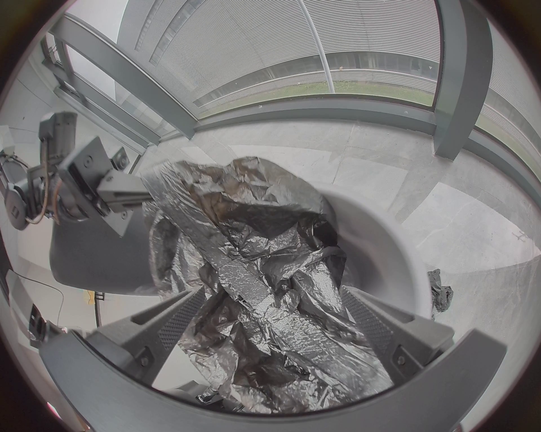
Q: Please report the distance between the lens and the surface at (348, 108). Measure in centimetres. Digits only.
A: 37.0
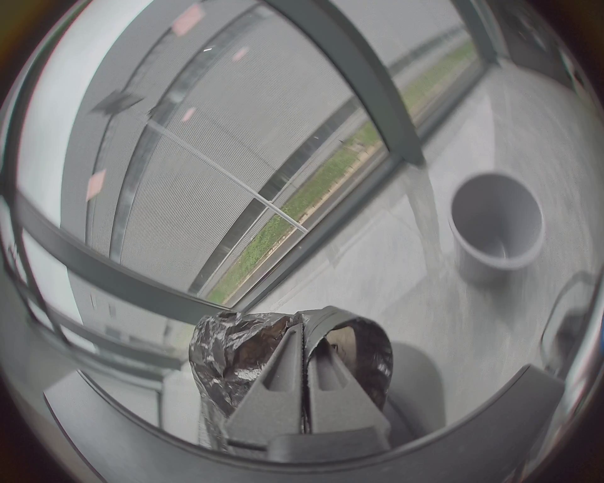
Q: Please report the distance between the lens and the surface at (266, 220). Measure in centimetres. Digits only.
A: 76.7
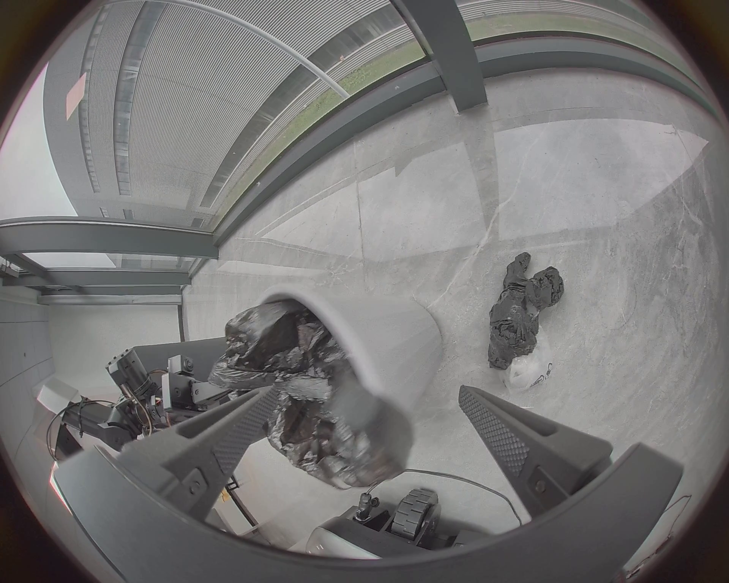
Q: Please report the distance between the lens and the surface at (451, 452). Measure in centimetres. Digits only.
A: 30.4
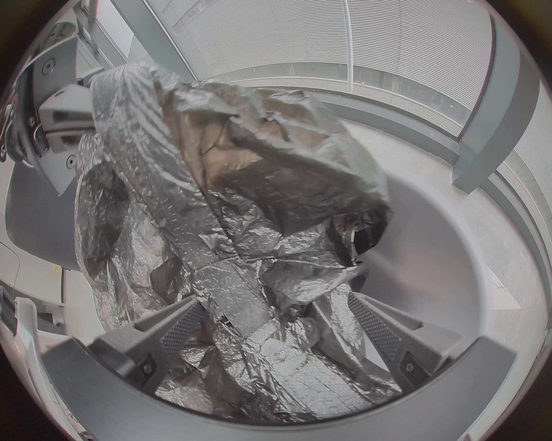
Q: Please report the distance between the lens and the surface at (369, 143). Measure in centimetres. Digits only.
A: 35.2
